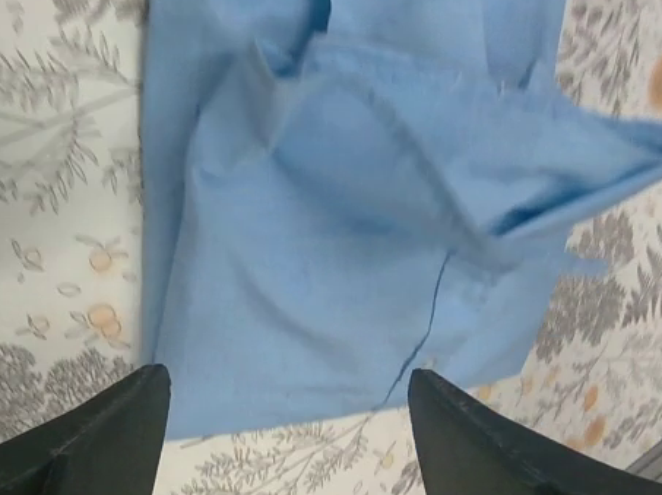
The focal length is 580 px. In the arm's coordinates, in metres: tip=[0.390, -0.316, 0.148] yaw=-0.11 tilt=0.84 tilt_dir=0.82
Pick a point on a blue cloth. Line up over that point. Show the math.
Blue cloth: pixel (373, 167)
Going straight down, the gripper lands at: (133, 295)
Gap right in the picture ≈ 0.081 m
Gap up in the picture ≈ 0.054 m
Picture right, in the arm's axes = (cos(yaw), sin(yaw)) = (cos(-0.11), sin(-0.11)) = (0.994, -0.110)
Picture up, in the arm's axes = (-sin(yaw), cos(yaw)) = (0.110, 0.994)
Move = gap right × picture right + gap up × picture up = 0.081 × (0.994, -0.110) + 0.054 × (0.110, 0.994) = (0.086, 0.045) m
Goal = tip + move = (0.390, -0.316) + (0.086, 0.045) = (0.476, -0.271) m
Distance to move = √(0.086² + 0.045²) = 0.097 m
Lined up before moving (within 0.02 m)? 0.097 ≥ 0.02, so no
